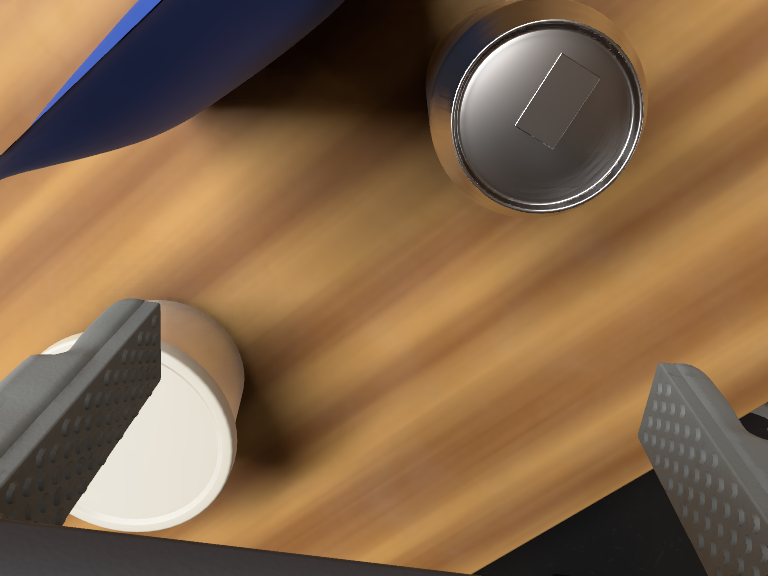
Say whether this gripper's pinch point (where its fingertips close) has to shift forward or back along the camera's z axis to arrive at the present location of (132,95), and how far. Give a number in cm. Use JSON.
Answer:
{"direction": "forward", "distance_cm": 2.0}

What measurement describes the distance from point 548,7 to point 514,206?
0.191ft

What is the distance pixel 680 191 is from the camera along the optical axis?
0.346m

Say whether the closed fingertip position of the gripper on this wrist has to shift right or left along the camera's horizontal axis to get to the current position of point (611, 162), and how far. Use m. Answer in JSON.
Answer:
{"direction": "right", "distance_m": 0.064}

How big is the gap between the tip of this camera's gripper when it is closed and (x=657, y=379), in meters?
0.056

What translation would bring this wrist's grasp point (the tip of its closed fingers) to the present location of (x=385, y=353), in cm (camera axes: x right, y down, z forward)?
(-0.4, 1.6, 22.1)

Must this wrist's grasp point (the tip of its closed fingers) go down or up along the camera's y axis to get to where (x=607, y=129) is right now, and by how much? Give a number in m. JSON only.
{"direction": "up", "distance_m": 0.066}

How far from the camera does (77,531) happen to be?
74 millimetres

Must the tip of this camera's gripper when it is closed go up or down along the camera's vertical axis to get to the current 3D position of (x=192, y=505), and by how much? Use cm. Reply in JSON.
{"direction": "down", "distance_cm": 8.5}

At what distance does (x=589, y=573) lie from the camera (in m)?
1.115

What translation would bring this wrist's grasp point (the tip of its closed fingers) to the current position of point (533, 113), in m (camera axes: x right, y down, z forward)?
(0.040, -0.070, 0.048)

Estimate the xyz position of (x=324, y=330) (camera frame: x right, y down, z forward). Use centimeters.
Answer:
(-3.2, 2.3, 38.1)

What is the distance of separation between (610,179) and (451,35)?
8.4 cm

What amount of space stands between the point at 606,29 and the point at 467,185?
6.0 centimetres

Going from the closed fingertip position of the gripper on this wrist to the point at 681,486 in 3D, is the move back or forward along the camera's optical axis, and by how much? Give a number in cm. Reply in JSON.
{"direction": "back", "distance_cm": 2.3}

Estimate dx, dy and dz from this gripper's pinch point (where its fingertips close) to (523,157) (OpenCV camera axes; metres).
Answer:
(0.038, -0.058, 0.054)

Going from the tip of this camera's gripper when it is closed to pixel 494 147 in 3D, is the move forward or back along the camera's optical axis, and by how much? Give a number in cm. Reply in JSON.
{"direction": "forward", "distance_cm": 5.4}

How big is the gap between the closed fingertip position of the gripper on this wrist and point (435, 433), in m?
0.247

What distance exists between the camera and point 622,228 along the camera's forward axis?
13.93 inches

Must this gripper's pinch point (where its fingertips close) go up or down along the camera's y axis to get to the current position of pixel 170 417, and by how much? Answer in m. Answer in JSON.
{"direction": "down", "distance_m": 0.040}
